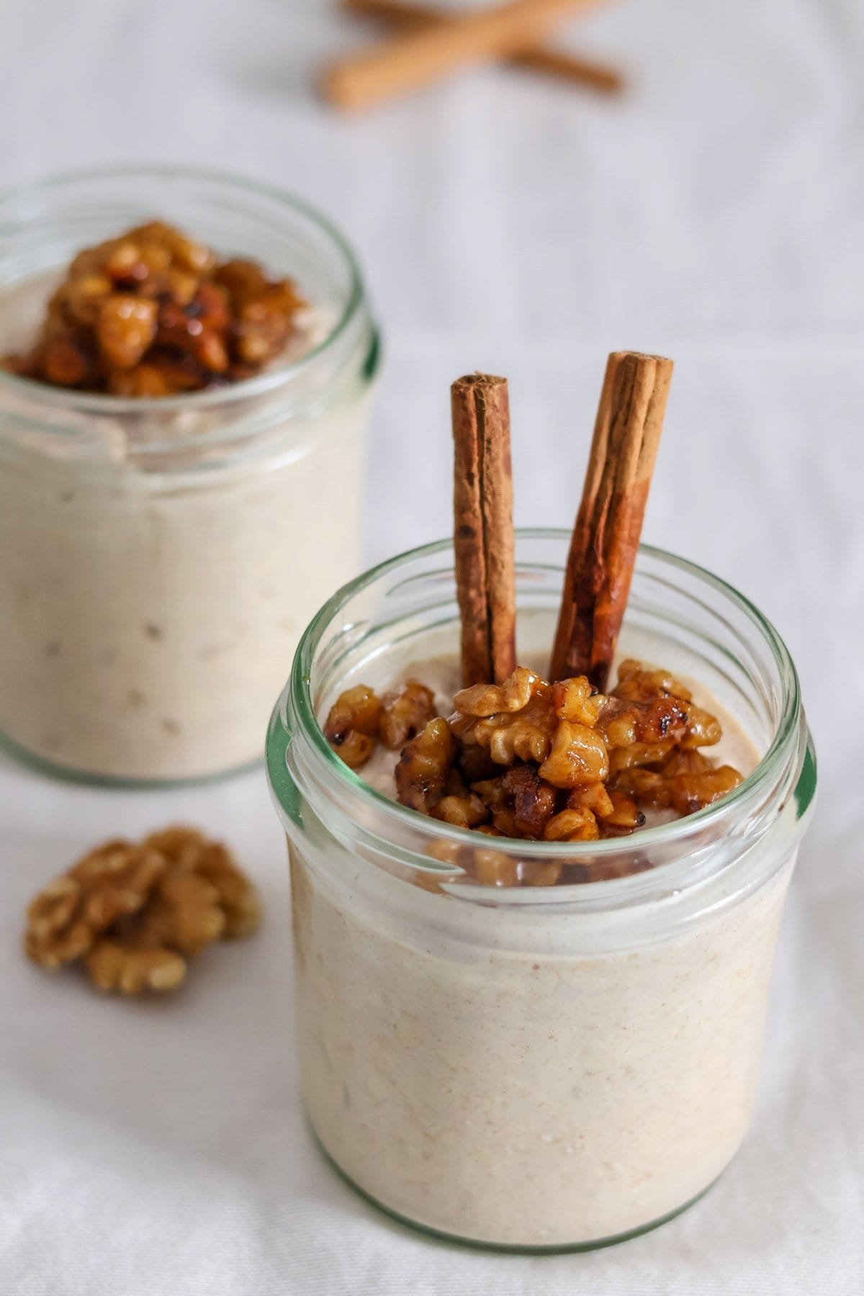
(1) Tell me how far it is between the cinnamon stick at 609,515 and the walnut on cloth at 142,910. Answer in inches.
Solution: My estimate is 5.0 inches.
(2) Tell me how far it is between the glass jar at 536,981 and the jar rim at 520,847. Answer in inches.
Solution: My estimate is 0.9 inches.
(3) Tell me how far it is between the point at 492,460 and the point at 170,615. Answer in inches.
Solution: My estimate is 4.7 inches.
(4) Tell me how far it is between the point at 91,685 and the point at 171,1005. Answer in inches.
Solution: My estimate is 2.7 inches.
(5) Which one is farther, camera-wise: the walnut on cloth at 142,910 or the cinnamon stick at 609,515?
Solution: It's the walnut on cloth.
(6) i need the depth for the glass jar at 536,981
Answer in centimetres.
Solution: Approximately 33.3 centimetres.
